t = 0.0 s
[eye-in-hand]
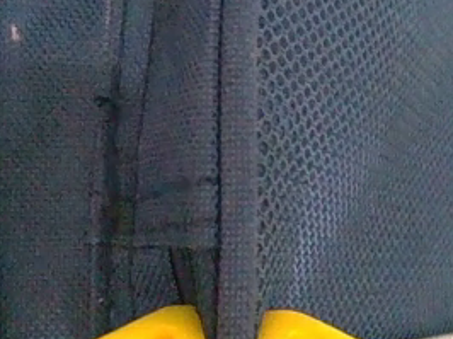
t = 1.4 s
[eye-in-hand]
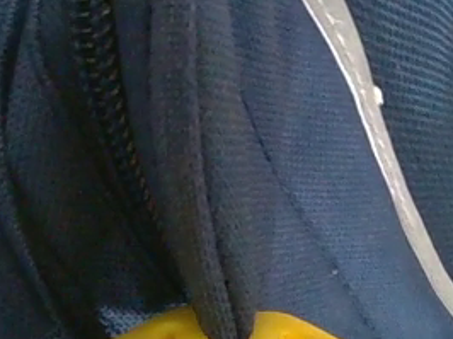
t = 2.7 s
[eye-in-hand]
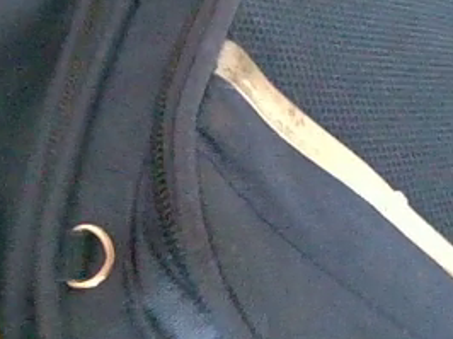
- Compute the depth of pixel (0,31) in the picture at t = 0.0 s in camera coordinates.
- approx. 102 mm
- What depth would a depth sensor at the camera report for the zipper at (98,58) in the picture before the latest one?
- approx. 82 mm
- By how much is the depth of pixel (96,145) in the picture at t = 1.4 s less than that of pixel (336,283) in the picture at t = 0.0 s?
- 24 mm
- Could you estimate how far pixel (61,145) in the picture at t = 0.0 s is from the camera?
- approx. 108 mm
